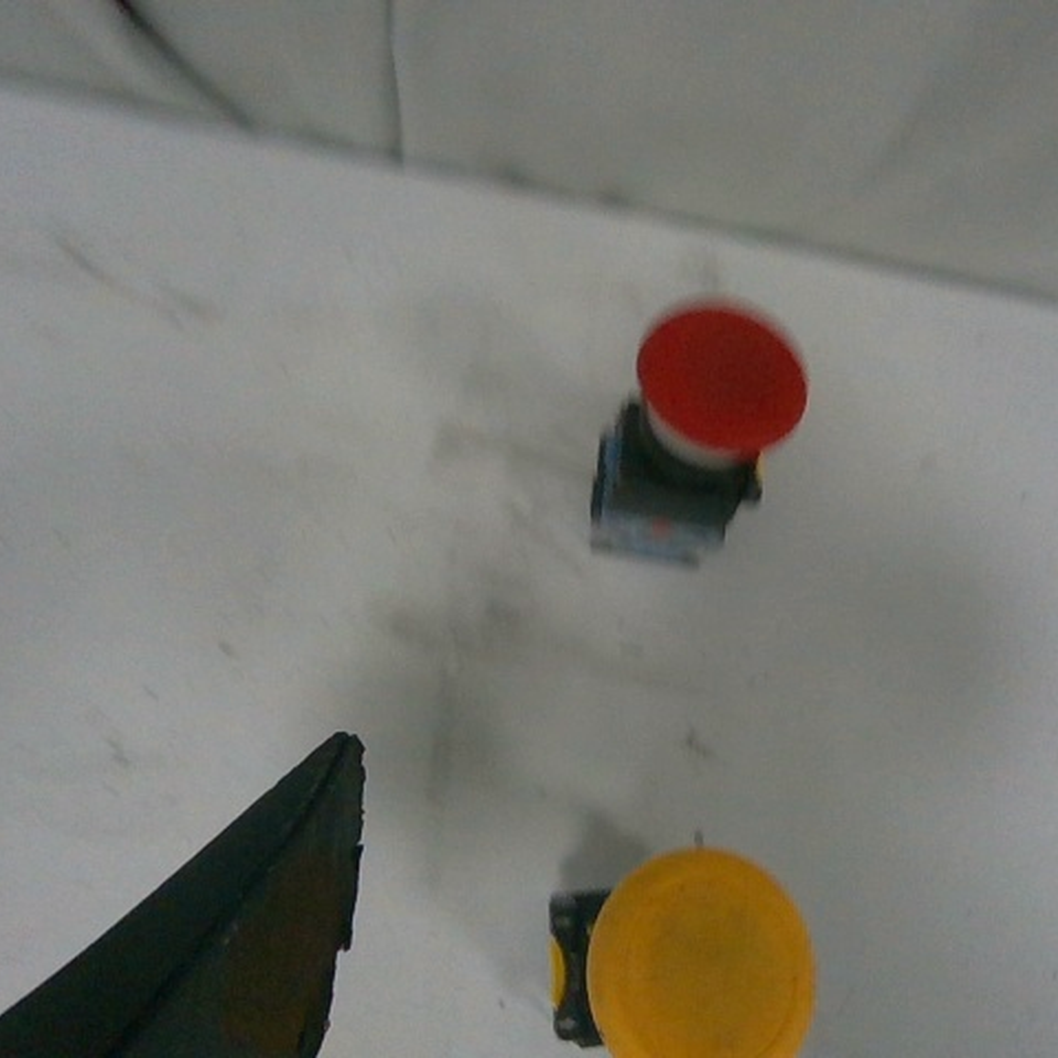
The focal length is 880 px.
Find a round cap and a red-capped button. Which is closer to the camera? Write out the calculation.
Round cap: at (699, 955), depth ≈ 13.9 cm
Red-capped button: at (721, 382), depth ≈ 18.5 cm
Comparison: 13.9 < 18.5
Answer: round cap
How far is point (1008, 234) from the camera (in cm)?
28.0
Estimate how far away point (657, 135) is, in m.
0.254
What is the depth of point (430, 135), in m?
0.266
